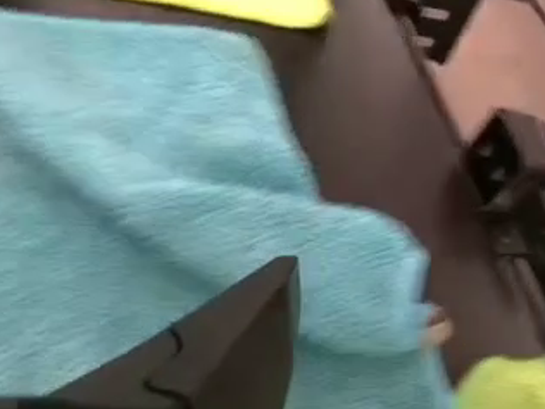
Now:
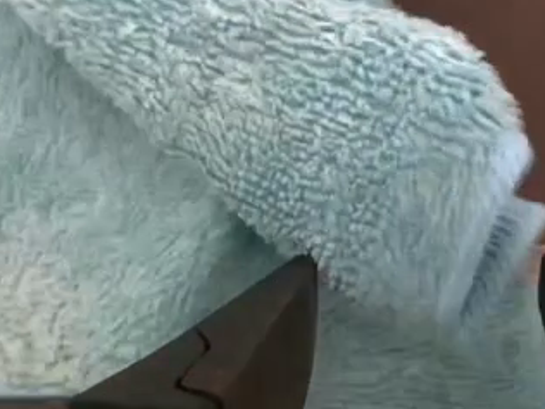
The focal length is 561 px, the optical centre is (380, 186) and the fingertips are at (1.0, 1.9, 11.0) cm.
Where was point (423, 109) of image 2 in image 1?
[365, 247]
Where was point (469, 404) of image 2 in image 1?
out of view
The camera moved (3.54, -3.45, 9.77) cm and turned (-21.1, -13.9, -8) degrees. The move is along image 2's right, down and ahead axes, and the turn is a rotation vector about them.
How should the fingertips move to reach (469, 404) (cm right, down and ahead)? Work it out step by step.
Same point in image 1: out of view, so can't triangulate
Depth by eye: about 12.1 cm
Right of the camera = (x - centre x) * depth / focal length = (469 - 380) * 12.1 / 561 = 1.9 cm
Down from the camera = (y - centre y) * depth / focal length = (404 - 186) * 12.1 / 561 = 4.7 cm
From the fingertips = (right, down, depth) - fingertips = (1.9, 4.7, 12.1) - (1.0, 1.9, 11.0) = (0.9, 2.8, 1.1) cm
If I closed now, would that point be between the fingertips? no
